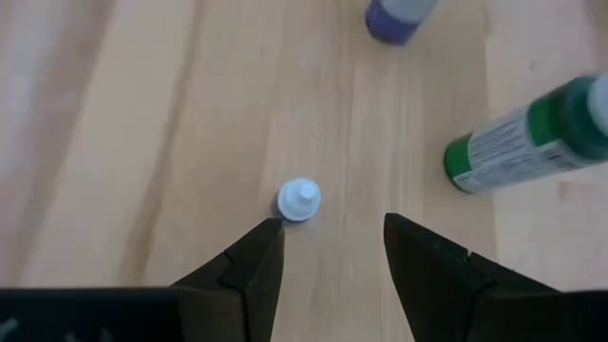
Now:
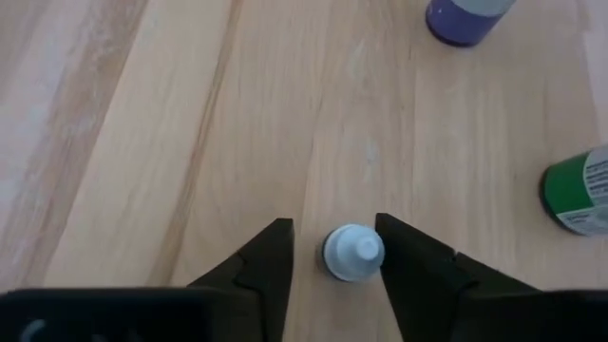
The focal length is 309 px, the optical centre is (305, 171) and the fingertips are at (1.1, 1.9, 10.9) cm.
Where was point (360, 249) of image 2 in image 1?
[302, 191]
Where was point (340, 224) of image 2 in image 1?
[290, 179]
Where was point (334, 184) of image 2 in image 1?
[287, 153]
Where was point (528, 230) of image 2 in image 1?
[433, 190]
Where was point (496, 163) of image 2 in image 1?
[413, 138]
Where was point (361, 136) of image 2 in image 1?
[309, 115]
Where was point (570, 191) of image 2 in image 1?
[460, 159]
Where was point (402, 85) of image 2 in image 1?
[344, 75]
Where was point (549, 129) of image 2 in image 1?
[454, 112]
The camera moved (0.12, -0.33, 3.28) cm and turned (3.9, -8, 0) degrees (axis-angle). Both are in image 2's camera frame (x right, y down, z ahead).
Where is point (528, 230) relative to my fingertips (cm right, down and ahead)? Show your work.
Same point in image 1: (433, 190)
Lens distortion: small
With the camera's turn undone = (433, 190) rotated by (-3.9, 8, 0) degrees = (488, 213)
Shift in x = 488 - 528 = -40 px
Pixels from centre = 488 - 305 = 183 px
Depth = (focal length · move right - pixels from centre · move ahead) / shift = (309 · 0.12 - 183 · 3.28) / (-40) = (37.08 - 600.24) / (-40) = -563.16 / (-40) = 14.1 cm
Right of the camera = (x - centre x) · depth / focal length = (528 - 305) · 14.1 / 309 = 10.2 cm
Down from the camera = (y - centre y) · depth / focal length = (230 - 171) · 14.1 / 309 = 2.7 cm
From the fingertips = (right, down, depth) - fingertips = (10.2, 2.7, 14.1) - (1.1, 1.9, 10.9) = (9.1, 0.8, 3.2) cm
Between the fingers? no
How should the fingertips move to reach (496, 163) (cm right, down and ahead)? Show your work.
Same point in image 1: (413, 138)
Lens distortion: small
With the camera's turn undone = (413, 138) rotated by (-3.9, 8, 0) degrees = (464, 158)
Shift in x = 464 - 496 = -32 px
Pixels from centre = 464 - 305 = 159 px
Depth = (focal length · move right - pixels from centre · move ahead) / shift = (309 · 0.12 - 159 · 3.28) / (-32) = (37.08 - 521.52) / (-32) = -484.44 / (-32) = 15.1 cm
Right of the camera = (x - centre x) · depth / focal length = (496 - 305) · 15.1 / 309 = 9.3 cm
Down from the camera = (y - centre y) · depth / focal length = (163 - 171) · 15.1 / 309 = -0.4 cm
From the fingertips = (right, down, depth) - fingertips = (9.3, -0.4, 15.1) - (1.1, 1.9, 10.9) = (8.2, -2.3, 4.2) cm
Between the fingers? no
